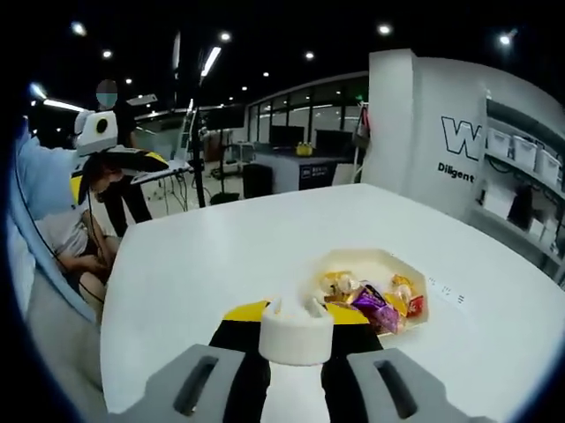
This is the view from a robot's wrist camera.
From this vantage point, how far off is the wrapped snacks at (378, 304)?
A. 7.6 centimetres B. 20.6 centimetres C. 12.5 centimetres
B.
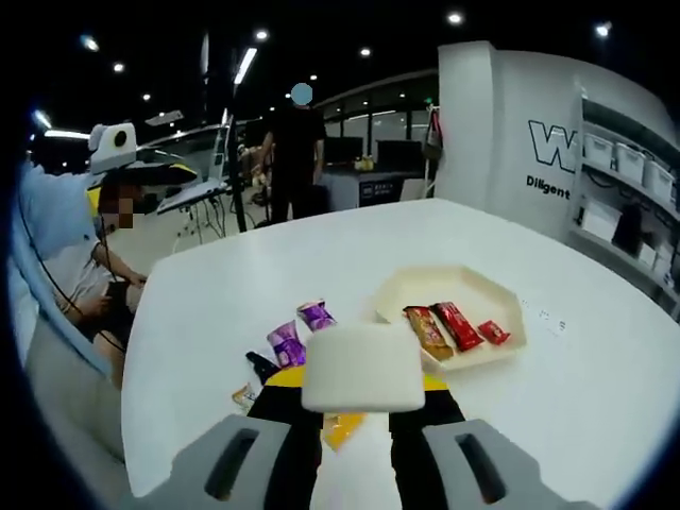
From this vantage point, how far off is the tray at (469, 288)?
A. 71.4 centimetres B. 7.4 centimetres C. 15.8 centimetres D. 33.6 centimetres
D.
